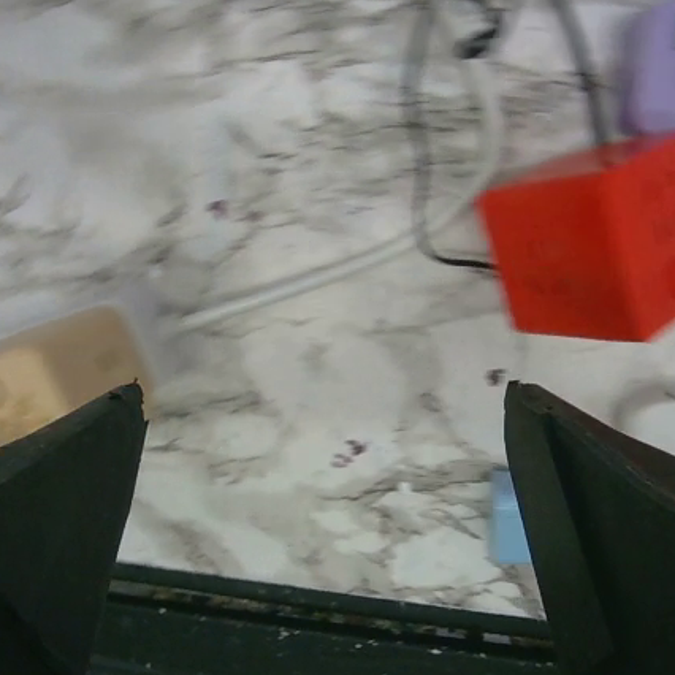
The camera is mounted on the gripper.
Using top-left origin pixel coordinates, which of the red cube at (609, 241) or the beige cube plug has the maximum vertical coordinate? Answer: the beige cube plug
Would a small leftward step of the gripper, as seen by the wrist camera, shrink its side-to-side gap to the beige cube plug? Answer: yes
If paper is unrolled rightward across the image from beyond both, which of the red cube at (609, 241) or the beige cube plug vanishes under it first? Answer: the beige cube plug
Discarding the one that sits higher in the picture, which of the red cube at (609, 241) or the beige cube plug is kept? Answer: the beige cube plug
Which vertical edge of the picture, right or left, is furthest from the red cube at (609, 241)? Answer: left
